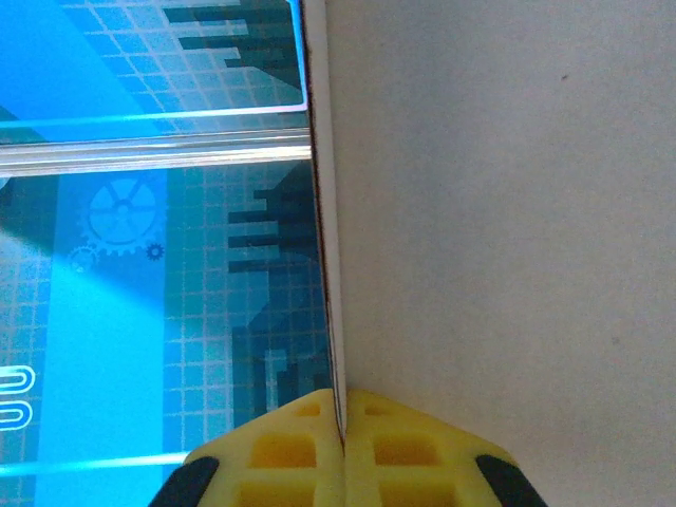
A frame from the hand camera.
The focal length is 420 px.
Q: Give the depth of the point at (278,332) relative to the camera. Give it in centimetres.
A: 66.8 centimetres or so.
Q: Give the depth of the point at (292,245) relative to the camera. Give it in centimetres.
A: 69.7 centimetres.
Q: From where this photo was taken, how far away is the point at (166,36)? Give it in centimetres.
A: Roughly 48.4 centimetres from the viewpoint.
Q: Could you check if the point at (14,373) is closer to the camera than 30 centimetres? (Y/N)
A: N.
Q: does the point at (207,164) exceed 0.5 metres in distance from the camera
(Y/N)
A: Y.
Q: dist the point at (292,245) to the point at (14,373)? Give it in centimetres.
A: Somewhere around 48.5 centimetres.
